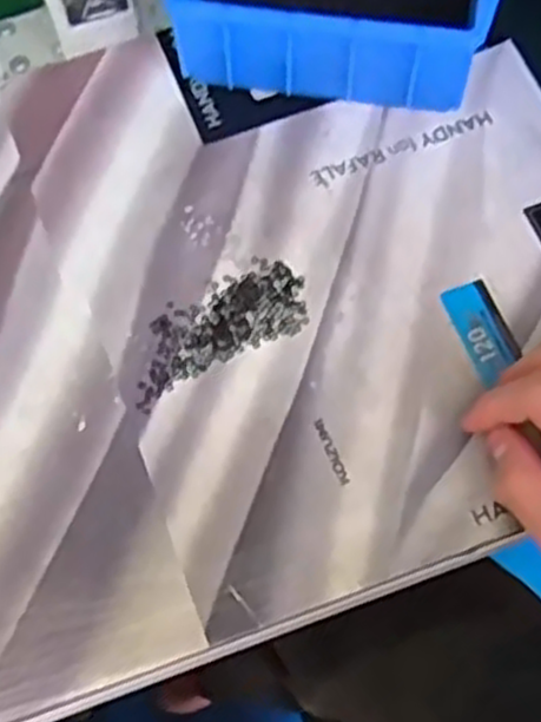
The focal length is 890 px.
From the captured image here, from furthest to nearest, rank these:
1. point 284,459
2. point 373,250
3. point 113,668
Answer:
point 373,250
point 284,459
point 113,668

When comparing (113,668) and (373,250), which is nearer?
(113,668)

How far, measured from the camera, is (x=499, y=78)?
445mm

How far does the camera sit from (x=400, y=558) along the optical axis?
13.82 inches

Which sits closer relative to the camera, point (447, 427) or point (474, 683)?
point (447, 427)

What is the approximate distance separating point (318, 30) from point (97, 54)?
0.400 feet

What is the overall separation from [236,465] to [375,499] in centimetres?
5.9

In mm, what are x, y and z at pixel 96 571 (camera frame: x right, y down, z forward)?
(-70, 84, 348)

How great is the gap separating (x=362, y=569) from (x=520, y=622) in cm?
16.4

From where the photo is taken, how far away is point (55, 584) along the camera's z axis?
0.35 m

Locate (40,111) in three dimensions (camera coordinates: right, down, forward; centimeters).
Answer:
(-11.2, -12.1, 44.9)

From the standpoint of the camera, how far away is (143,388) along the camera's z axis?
1.266ft

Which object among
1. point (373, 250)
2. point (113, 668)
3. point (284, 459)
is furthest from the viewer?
point (373, 250)

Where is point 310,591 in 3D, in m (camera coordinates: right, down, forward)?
(0.016, 0.091, 0.346)

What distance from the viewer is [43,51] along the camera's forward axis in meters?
0.47

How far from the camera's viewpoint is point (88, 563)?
35.0 centimetres

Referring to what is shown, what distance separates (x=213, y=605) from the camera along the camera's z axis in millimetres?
342

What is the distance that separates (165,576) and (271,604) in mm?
44

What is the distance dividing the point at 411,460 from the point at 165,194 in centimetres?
17.0

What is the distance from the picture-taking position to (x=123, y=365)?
39.0 cm

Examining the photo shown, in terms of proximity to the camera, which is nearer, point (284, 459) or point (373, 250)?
point (284, 459)

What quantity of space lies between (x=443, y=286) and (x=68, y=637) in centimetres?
21.9

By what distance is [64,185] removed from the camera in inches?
16.94
